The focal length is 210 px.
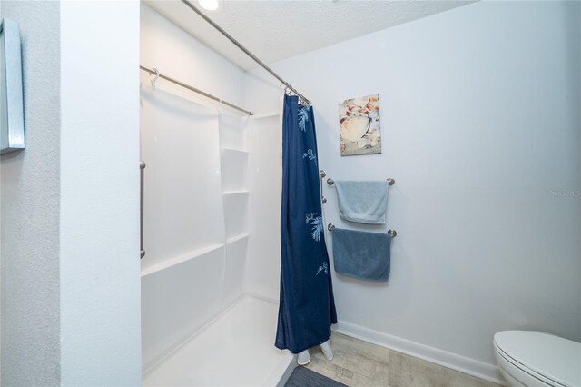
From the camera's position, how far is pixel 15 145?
0.49 metres

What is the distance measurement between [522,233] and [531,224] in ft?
0.21

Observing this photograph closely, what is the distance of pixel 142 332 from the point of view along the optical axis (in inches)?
51.9

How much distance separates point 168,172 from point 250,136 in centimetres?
88

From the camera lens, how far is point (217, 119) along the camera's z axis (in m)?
1.76

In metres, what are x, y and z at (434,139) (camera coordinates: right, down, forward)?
(0.98, -0.37, 1.45)

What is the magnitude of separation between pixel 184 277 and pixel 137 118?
4.25ft

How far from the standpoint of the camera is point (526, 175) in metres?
1.26

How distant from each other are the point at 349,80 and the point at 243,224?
5.21ft

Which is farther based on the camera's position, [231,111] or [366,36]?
[231,111]

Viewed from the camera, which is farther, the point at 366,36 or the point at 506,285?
the point at 366,36

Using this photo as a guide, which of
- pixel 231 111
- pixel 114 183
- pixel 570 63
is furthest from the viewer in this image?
pixel 231 111

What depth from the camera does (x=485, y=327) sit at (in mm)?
1359

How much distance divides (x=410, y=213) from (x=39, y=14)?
1857mm

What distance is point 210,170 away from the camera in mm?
1726

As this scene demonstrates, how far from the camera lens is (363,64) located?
1.64 meters

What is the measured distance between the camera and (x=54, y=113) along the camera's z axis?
1.47 ft

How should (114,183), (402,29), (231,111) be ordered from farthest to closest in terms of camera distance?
(231,111), (402,29), (114,183)

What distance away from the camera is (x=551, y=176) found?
1208 mm

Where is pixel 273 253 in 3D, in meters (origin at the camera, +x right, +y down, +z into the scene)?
(-0.16, 0.58, 2.05)

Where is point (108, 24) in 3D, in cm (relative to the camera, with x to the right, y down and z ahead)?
(-44, -41, 51)

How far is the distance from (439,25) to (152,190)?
85.7 inches

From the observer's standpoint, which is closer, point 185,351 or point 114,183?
point 114,183
